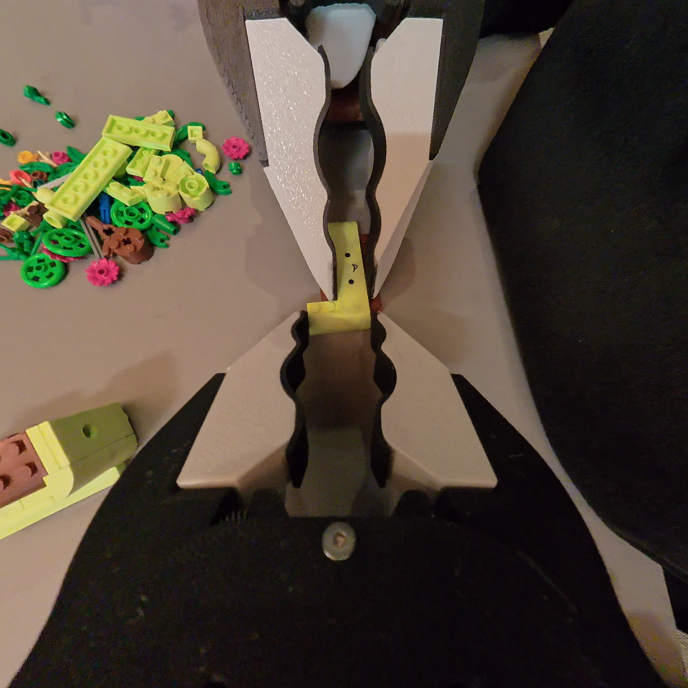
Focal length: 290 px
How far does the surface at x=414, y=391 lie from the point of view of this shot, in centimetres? 8.7 cm.
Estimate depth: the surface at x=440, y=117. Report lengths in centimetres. 11.0 cm.
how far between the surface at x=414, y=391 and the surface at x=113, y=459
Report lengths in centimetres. 12.1 cm.
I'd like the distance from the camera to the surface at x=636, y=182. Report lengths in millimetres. 120 mm.
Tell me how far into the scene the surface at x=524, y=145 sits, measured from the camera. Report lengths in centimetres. 15.5 cm.
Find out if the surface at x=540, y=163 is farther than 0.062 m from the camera Yep.
